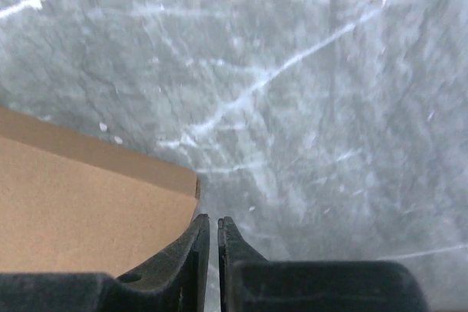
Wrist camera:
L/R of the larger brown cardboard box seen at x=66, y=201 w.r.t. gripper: Left.
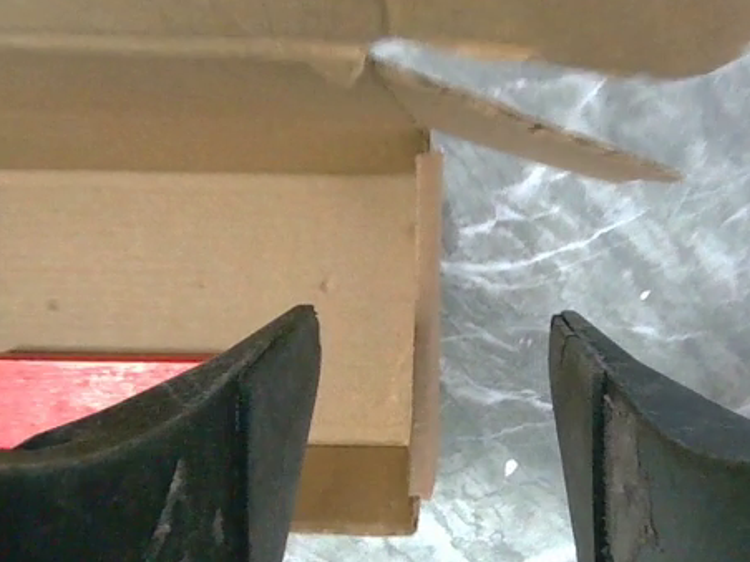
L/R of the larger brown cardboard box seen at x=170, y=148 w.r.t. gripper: Left.
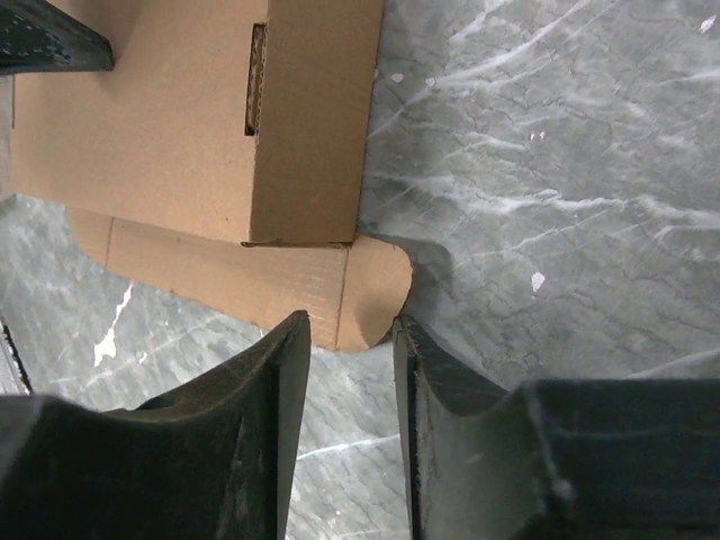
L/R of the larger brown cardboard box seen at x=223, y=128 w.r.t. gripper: Left.
